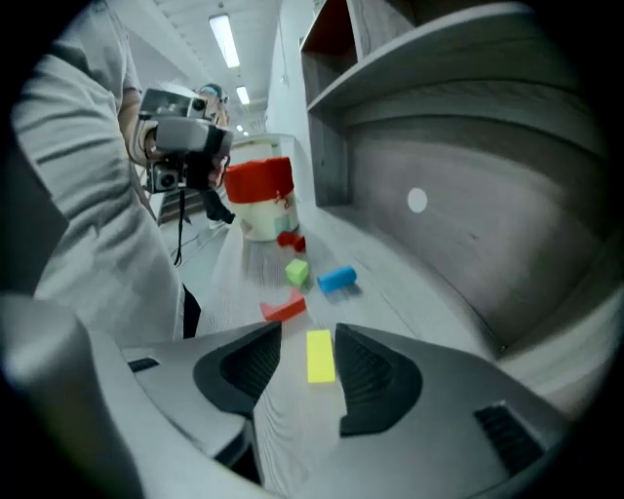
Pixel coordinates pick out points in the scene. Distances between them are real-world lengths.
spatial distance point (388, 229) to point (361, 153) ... 0.24 m
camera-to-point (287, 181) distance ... 0.34 m
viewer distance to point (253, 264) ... 0.32 m
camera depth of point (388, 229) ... 0.37 m
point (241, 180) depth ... 0.28 m
